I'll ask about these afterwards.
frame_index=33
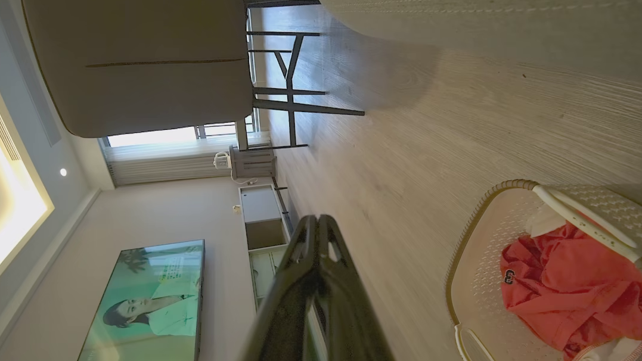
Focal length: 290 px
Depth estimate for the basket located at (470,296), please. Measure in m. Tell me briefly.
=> The camera is 0.50 meters from the basket located at (470,296).
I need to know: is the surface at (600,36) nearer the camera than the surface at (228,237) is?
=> yes
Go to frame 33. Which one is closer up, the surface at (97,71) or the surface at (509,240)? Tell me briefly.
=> That's the surface at (509,240).
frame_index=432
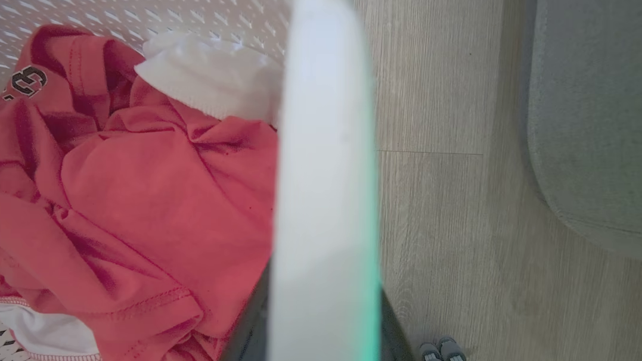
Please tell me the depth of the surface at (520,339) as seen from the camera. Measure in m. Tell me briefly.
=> 0.36 meters, roughly.
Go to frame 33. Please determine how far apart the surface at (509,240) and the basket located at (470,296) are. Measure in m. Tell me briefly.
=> Best guess: 0.12 meters.
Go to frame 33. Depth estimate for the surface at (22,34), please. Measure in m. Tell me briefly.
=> 2.44 meters from the camera.
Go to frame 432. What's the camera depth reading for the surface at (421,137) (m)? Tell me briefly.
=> Roughly 0.36 meters from the viewpoint.
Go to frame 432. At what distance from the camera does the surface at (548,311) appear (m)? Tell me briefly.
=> The depth is 0.37 meters.
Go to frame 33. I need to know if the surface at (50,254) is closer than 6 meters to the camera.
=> yes
